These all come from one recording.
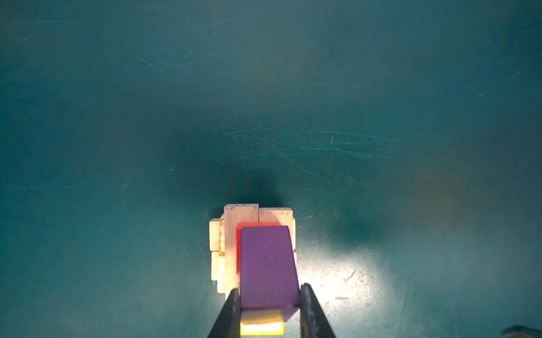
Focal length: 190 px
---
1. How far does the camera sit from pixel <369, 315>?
About 185mm.
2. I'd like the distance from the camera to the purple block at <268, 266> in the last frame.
About 105mm.
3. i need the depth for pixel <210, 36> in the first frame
Somewhere near 170mm.
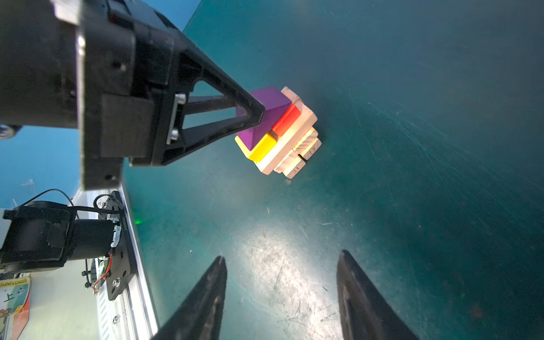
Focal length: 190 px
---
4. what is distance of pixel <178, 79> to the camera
Maybe 92mm.
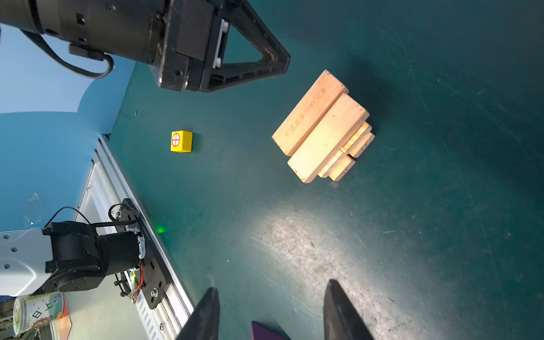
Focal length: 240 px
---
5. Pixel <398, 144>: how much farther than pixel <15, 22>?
104mm.
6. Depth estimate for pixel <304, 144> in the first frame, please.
Looks like 176mm.
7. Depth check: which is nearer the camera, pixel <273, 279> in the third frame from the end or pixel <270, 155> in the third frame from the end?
Looks like pixel <273, 279> in the third frame from the end.
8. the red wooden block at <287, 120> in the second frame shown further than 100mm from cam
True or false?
true
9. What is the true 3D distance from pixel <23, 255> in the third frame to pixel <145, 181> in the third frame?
Approximately 200mm.
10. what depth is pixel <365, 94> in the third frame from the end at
Its depth is about 176mm.
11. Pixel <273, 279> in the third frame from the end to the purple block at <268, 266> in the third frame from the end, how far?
Straight line: 7mm.
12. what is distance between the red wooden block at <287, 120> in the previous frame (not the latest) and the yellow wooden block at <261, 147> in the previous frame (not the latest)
About 34mm, straight-line.
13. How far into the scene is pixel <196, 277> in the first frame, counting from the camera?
Estimated at 178mm.
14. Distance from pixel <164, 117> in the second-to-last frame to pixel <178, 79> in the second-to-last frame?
Roughly 18mm.
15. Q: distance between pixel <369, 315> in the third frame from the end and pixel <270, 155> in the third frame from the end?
I'd say 174mm.
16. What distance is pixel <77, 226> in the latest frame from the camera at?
340mm.
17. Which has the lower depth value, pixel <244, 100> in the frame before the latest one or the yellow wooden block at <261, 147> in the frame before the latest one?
I'd say pixel <244, 100> in the frame before the latest one.
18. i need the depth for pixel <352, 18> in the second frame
About 240mm from the camera.
